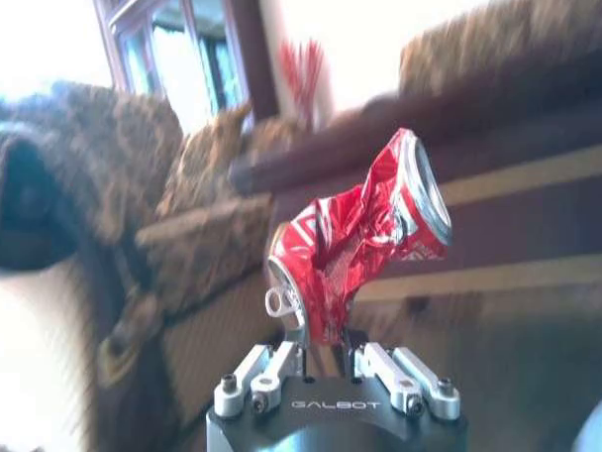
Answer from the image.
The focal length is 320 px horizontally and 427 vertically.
3D dist point <579, 281> to point <45, 28> ... 3.906 metres
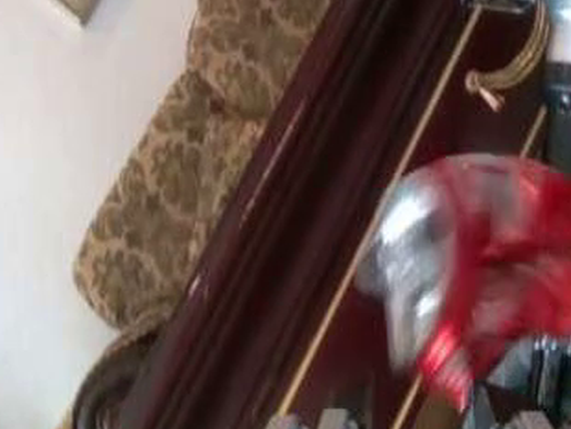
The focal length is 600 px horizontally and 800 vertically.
3D dist point <181, 126> to point <170, 205> ... 0.218 metres
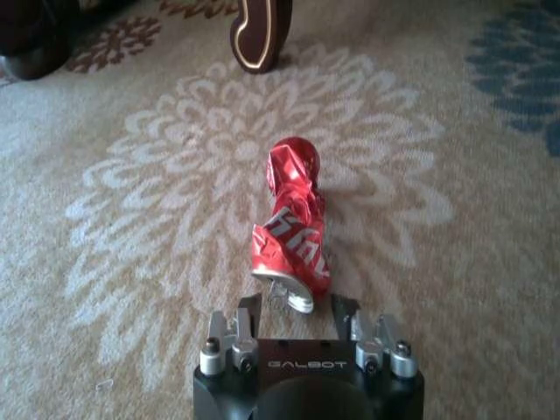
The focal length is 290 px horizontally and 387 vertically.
3D dist point <306, 243> to point <96, 396> ... 0.183 metres
